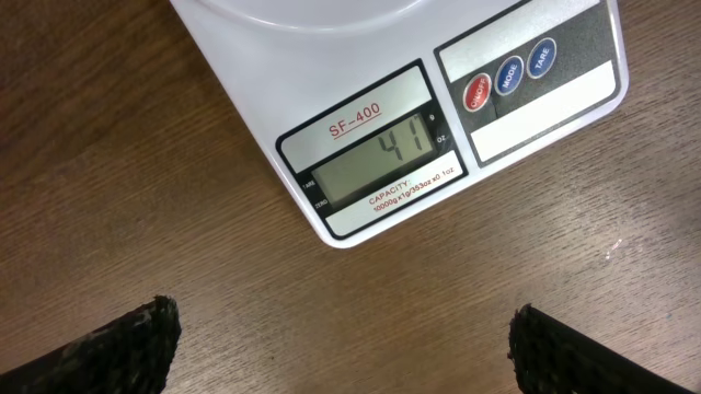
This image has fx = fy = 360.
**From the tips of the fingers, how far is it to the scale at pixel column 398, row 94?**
9.2 centimeters.

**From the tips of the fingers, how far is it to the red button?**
10.9 centimeters.

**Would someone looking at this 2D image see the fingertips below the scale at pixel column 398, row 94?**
Yes.

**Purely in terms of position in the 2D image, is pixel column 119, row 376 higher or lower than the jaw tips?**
Lower.

